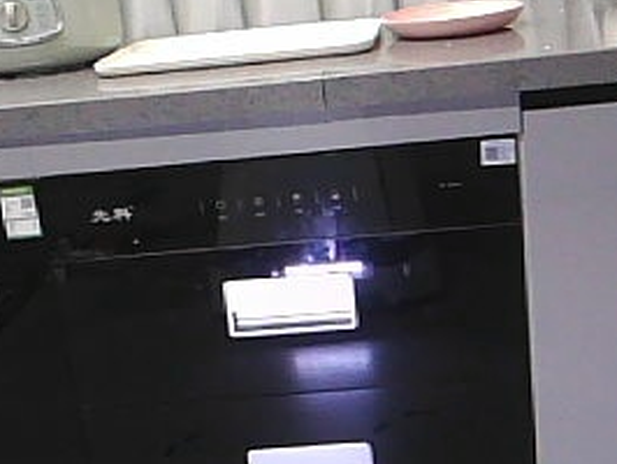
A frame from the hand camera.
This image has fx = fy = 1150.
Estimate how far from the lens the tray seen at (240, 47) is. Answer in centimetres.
approximately 163cm

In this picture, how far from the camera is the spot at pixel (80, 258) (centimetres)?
approximately 145cm

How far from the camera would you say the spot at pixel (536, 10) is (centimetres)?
approximately 172cm

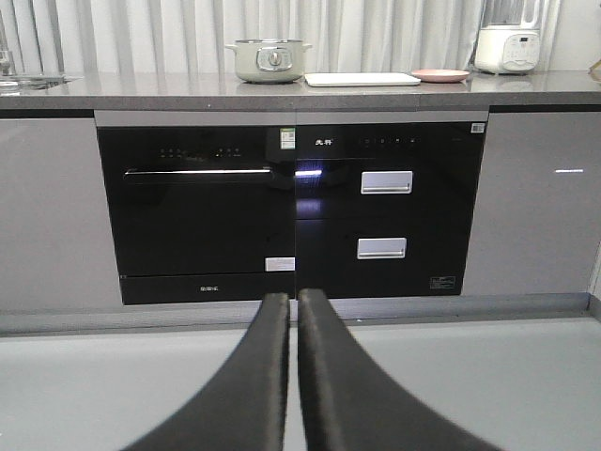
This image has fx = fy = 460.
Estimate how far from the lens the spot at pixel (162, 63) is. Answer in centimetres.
approximately 193cm

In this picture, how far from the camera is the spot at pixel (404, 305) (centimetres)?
approximately 168cm

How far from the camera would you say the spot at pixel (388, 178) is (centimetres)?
approximately 149cm

